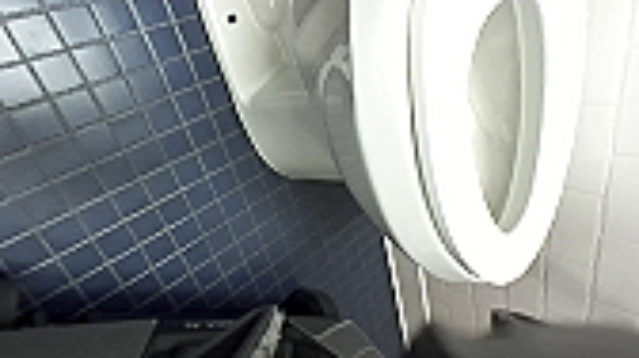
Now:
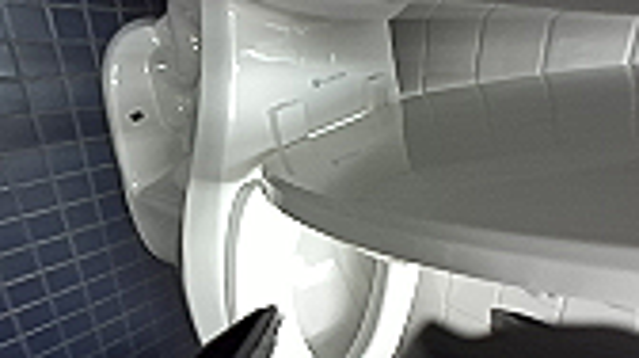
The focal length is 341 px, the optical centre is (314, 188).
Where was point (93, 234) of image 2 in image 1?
[214, 151]
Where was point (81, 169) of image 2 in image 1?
[193, 82]
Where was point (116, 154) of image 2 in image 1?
[219, 62]
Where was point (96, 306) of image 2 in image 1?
[232, 221]
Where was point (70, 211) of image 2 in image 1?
[193, 127]
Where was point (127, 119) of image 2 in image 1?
[224, 21]
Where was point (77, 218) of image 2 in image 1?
[201, 134]
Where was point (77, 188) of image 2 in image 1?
[194, 103]
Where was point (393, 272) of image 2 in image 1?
[549, 124]
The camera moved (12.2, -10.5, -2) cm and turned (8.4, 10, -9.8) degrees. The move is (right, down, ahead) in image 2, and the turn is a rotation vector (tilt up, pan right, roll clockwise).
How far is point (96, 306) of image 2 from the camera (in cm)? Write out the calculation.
Match in image 1: (232, 221)
Lens distortion: small
Without the rotation = (232, 221) rotated by (-8.4, -10, 9.8) degrees = (154, 255)
Shift in x = 154 − 96 = 58 px
Pixels from centre = 154 − 314 = -160 px
Depth = (focal length × move right − pixels from centre × move ahead) ÷ shift = (341 × 12.2 − (-160) × (-2)) ÷ 58 = (4160.2 − 320) ÷ 58 = 3840.2 ÷ 58 = 66.2 cm
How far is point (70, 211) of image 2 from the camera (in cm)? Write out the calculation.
Match in image 1: (193, 127)
Lens distortion: small
Without the rotation = (193, 127) rotated by (-8.4, -10, 9.8) degrees = (133, 149)
Shift in x = 133 − 70 = 63 px
Pixels from centre = 133 − 314 = -181 px
Depth = (focal length × move right − pixels from centre × move ahead) ÷ shift = (341 × 12.2 − (-181) × (-2)) ÷ 63 = (4160.2 − 362) ÷ 63 = 3798.2 ÷ 63 = 60.3 cm
